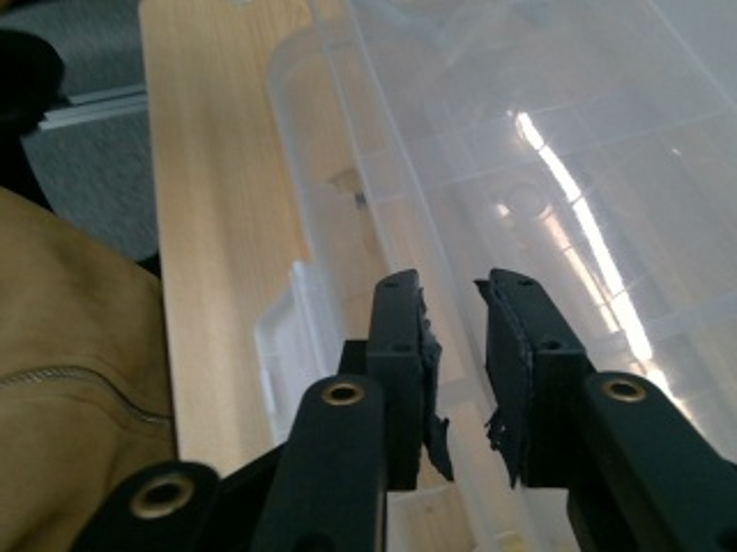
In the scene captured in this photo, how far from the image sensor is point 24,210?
302 millimetres

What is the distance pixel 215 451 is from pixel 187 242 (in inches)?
5.17

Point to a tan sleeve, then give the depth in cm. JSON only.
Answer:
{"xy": [31, 355], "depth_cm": 23.5}

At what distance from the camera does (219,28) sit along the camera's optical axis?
420mm

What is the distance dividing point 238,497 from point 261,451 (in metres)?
0.206

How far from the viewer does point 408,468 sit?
81 millimetres

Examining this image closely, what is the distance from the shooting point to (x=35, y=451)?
20.9 cm

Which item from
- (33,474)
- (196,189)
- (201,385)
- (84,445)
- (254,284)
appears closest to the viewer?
(33,474)

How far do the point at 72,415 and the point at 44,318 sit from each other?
5.4cm

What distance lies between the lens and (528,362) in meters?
0.077

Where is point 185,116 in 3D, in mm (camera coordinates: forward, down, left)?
(375, -116, 131)

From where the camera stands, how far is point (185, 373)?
280 millimetres

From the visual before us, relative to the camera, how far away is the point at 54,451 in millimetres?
214

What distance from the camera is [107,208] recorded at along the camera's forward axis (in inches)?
44.39

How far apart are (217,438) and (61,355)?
8.1 cm

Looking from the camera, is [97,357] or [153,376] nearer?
[97,357]

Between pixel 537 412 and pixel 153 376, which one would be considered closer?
pixel 537 412

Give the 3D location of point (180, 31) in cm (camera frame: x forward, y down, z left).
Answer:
(42.1, -20.0, 15.2)
